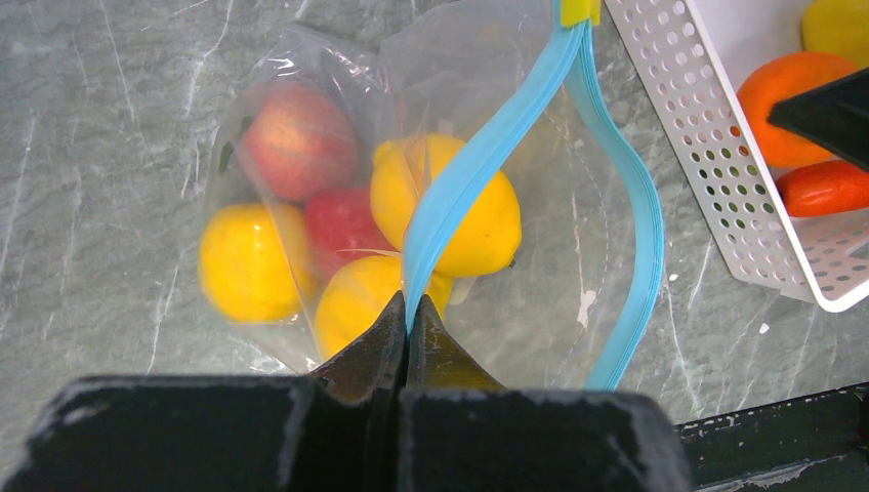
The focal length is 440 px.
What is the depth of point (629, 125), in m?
0.36
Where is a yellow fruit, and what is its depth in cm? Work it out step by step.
Position in the image: (245, 277)
Endpoints: (258, 204), (258, 321)
Apparent span = 321 − 204 = 117 px
Actual span ≈ 6.9 cm
Depth = focal length × actual span ÷ apparent span = 440 × 6.9 ÷ 117 = 25.9 cm
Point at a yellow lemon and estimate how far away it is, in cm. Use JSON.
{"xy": [363, 286], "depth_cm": 21.2}
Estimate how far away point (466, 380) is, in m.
0.08
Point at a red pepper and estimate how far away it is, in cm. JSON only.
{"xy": [822, 189], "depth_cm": 34.1}
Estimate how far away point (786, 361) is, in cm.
40.3
